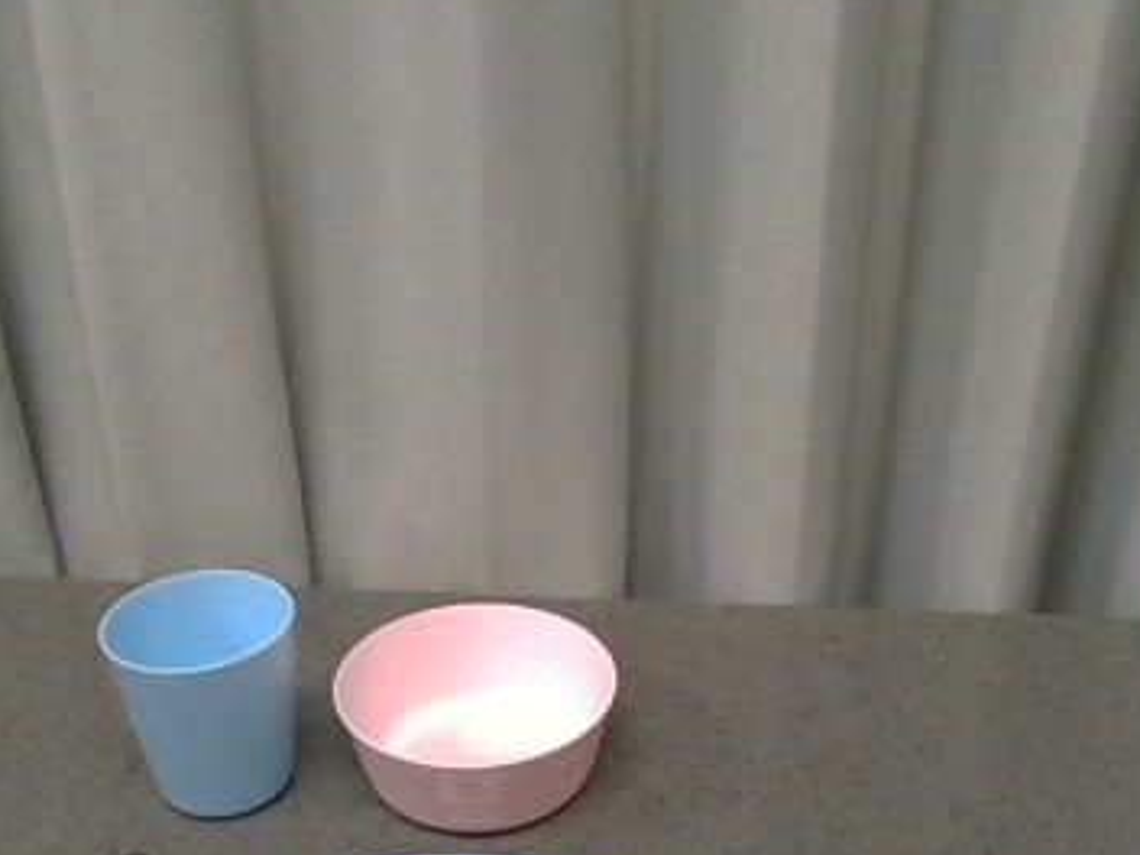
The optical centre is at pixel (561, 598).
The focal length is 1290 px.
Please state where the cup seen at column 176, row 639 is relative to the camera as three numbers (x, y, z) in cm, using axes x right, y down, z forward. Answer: -16.6, 1.8, 55.7
